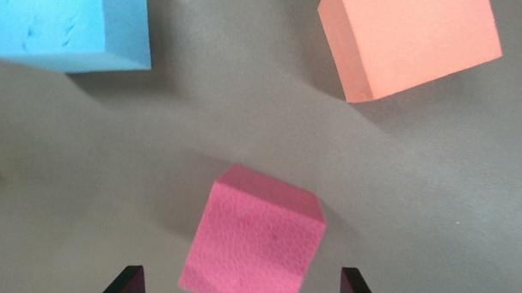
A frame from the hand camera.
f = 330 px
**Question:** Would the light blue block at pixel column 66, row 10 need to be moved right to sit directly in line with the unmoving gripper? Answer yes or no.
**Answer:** Yes.

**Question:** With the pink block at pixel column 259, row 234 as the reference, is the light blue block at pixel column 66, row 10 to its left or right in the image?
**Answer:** left

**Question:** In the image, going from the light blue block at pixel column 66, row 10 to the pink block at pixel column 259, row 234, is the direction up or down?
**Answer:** down

